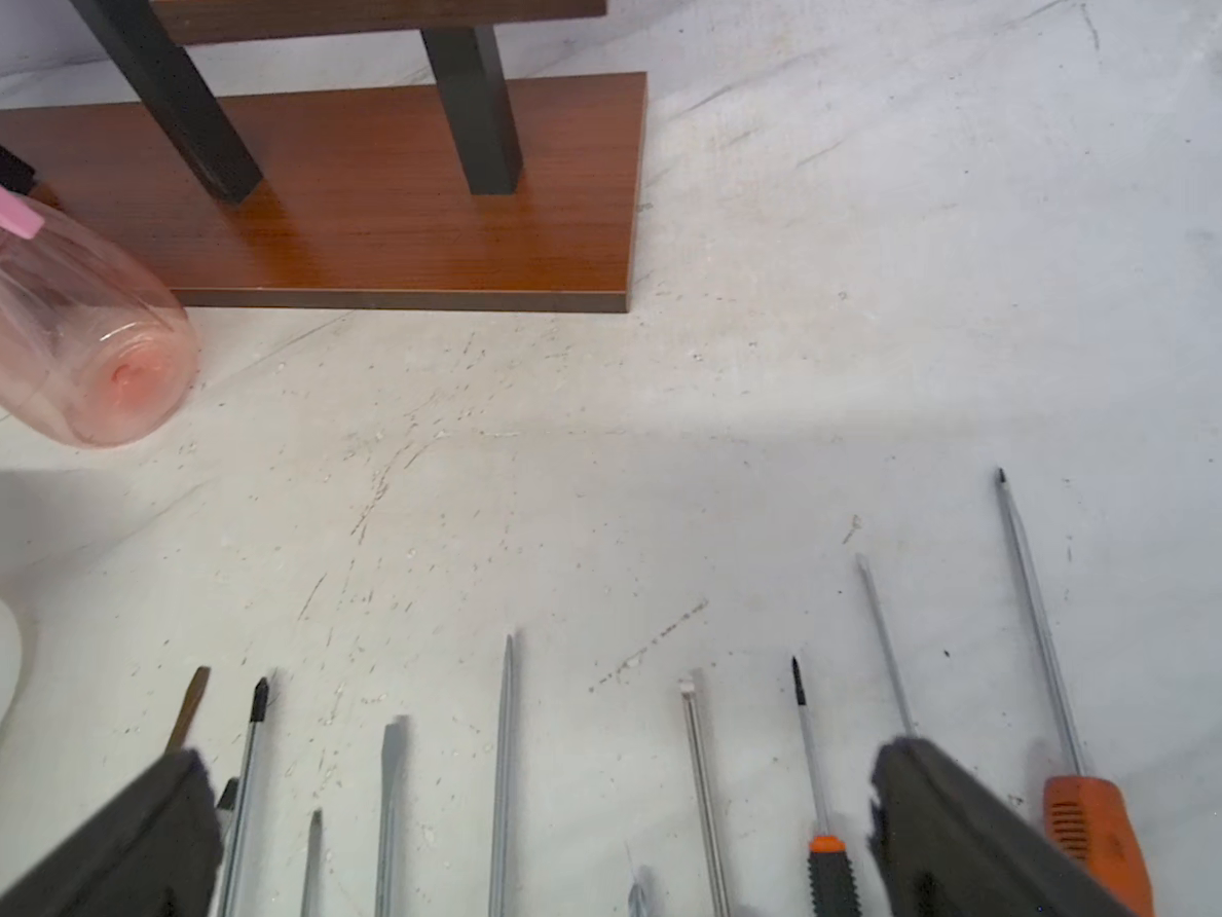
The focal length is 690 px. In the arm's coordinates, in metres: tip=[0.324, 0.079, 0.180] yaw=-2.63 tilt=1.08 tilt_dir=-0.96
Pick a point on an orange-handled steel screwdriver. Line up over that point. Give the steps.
Orange-handled steel screwdriver: pixel (1088, 827)
Going straight down, the gripper lands at: (627, 854)
Gap right in the image ≈ 0.134 m
Gap up in the image ≈ 0.005 m
Image right, in the arm's axes = (cos(yaw), sin(yaw)) = (cos(-2.63), sin(-2.63)) = (-0.872, -0.490)
Image up, in the arm's axes = (-sin(yaw), cos(yaw)) = (0.490, -0.872)
Move = gap right × image right + gap up × image up = 0.134 × (-0.872, -0.490) + 0.005 × (0.490, -0.872) = (-0.114, -0.070) m
Target = tip + move = (0.324, 0.079) + (-0.114, -0.070) = (0.210, 0.009) m
Distance to move = √((-0.114)² + (-0.070)²) = 0.134 m
Already lined up (within 0.02 m)? 0.134 ≥ 0.02, so no
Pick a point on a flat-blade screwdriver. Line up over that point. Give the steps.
Flat-blade screwdriver: pixel (835, 900)
Going straight down, the gripper lands at: (627, 854)
Gap right in the image ≈ 0.061 m
Gap up in the image ≈ -0.011 m
Image right, in the arm's axes = (cos(yaw), sin(yaw)) = (cos(-2.63), sin(-2.63)) = (-0.872, -0.490)
Image up, in the arm's axes = (-sin(yaw), cos(yaw)) = (0.490, -0.872)
Move = gap right × image right + gap up × image up = 0.061 × (-0.872, -0.490) + (-0.011) × (0.490, -0.872) = (-0.059, -0.020) m
Target = tip + move = (0.324, 0.079) + (-0.059, -0.020) = (0.265, 0.059) m
Distance to move = √((-0.059)² + (-0.020)²) = 0.062 m
Already lined up (within 0.02 m)? 0.062 ≥ 0.02, so no
